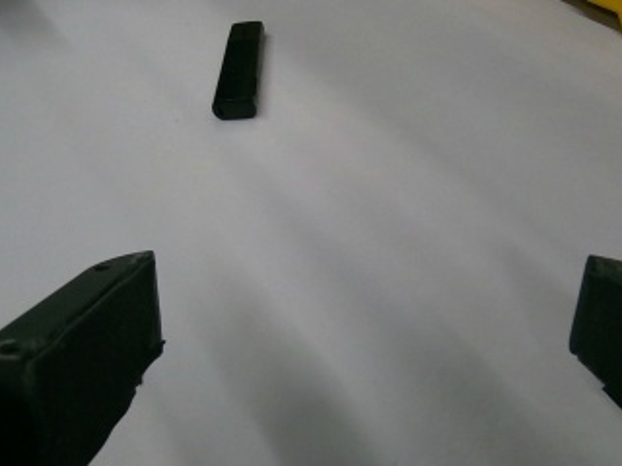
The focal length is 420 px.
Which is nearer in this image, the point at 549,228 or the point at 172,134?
the point at 549,228

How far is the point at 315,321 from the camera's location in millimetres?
132

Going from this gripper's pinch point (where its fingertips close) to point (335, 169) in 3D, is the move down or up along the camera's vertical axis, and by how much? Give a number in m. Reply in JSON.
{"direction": "up", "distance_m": 0.031}

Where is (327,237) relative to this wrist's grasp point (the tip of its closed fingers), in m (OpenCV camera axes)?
(-0.006, -0.005, 0.035)

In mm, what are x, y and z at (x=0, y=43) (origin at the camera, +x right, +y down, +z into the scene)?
(-172, -105, 237)

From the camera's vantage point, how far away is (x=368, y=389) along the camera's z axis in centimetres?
11.9

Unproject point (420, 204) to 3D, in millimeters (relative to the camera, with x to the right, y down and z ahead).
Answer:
(39, -10, 150)

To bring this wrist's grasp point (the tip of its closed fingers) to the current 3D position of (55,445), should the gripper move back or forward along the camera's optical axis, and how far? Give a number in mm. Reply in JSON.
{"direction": "back", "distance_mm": 55}

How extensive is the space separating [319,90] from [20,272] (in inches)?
5.44

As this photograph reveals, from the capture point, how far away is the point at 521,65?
0.606 feet

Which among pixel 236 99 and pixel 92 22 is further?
pixel 92 22

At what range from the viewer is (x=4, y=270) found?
6.10 inches

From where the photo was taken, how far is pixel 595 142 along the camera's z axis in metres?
0.158

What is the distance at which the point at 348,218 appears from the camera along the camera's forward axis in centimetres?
15.1

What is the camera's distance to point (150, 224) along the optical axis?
0.159m

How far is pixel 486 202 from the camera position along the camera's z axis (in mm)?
148

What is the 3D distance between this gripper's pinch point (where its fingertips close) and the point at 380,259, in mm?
31

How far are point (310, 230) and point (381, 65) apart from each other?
94 mm

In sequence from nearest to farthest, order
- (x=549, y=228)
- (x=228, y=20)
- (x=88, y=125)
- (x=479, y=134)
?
(x=549, y=228) < (x=479, y=134) < (x=88, y=125) < (x=228, y=20)

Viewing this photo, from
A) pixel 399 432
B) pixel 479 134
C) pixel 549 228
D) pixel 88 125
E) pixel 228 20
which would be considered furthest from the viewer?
pixel 228 20

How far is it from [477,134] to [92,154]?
16.0cm

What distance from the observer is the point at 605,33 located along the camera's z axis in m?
0.191

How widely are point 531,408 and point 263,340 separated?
0.255 feet

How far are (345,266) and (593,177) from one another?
0.097m

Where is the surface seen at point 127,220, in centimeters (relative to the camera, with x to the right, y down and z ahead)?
(-6.9, -0.5, 16.1)

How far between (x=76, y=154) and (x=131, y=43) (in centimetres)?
7.7

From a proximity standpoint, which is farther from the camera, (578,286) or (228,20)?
(228,20)
